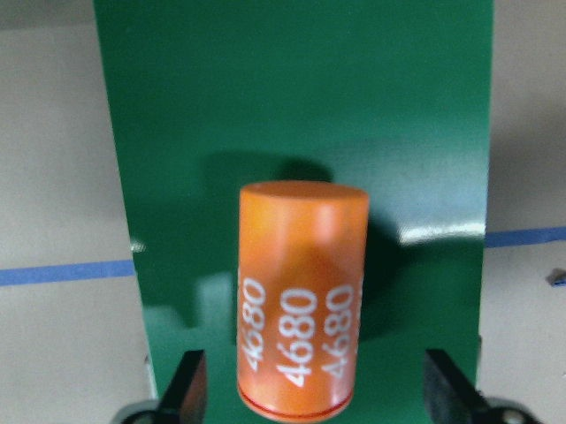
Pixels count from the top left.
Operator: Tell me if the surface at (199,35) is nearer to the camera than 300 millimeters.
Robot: yes
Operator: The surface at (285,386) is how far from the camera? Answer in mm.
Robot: approx. 137 millimeters
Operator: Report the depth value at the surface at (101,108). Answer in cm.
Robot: approx. 22.5 centimeters
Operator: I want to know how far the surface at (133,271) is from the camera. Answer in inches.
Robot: approx. 9.7 inches
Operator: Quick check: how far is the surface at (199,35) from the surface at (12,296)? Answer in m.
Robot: approx. 0.199 meters
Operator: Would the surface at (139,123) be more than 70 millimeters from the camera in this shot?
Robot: yes
